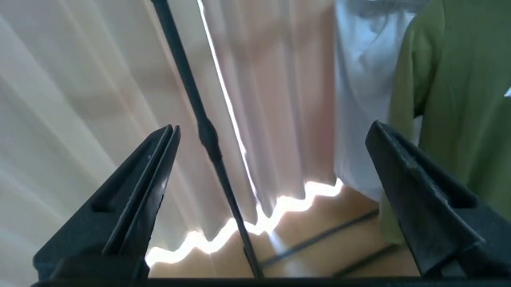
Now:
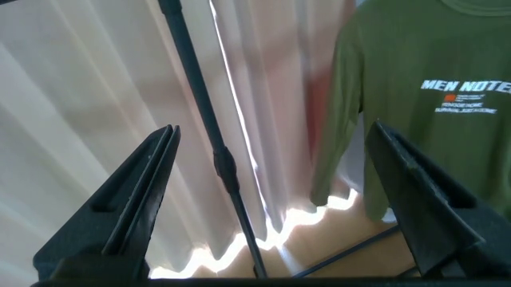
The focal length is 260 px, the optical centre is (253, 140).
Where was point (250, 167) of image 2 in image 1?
[239, 153]
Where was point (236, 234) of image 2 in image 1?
[228, 219]
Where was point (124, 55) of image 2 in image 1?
[121, 45]
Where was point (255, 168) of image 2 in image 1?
[244, 154]
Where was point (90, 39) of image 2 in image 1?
[90, 30]
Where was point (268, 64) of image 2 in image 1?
[254, 55]
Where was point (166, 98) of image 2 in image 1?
[160, 86]
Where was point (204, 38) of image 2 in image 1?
[193, 30]
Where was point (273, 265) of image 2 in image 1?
[263, 247]
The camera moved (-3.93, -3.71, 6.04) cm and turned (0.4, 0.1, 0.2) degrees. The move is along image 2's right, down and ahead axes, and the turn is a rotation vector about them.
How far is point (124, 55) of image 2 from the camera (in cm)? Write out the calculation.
Same point in image 1: (121, 45)
Lens distortion: small
Corrected for the turn = (121, 45) rotated by (-0.4, -0.1, -0.2) degrees = (120, 47)
Shift in y = 47 − 55 = -8 px, too small to triangulate
Depth ≈ 54.5 cm
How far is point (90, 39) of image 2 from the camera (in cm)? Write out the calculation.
Same point in image 1: (90, 30)
Lens distortion: small
Corrected for the turn = (90, 30) rotated by (-0.4, -0.1, -0.2) degrees = (89, 33)
Shift in y = 33 − 39 = -6 px, too small to triangulate
Depth ≈ 51.6 cm
